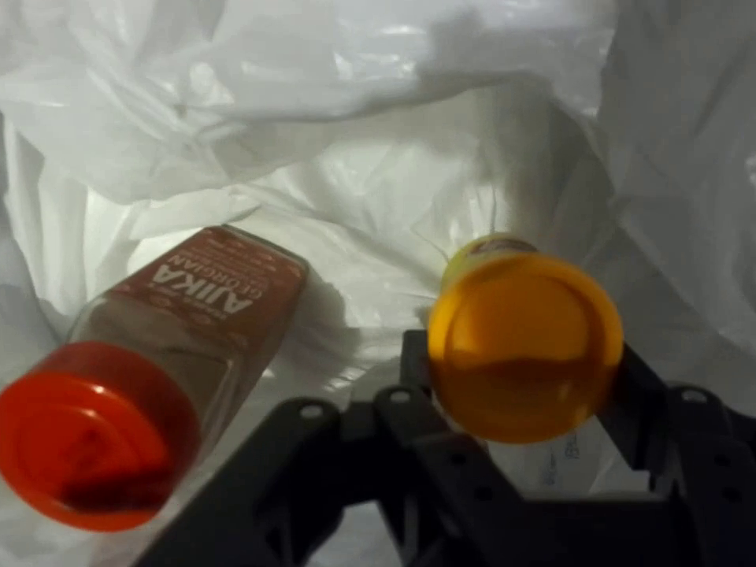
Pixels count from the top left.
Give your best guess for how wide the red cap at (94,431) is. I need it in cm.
4.2 centimetres.
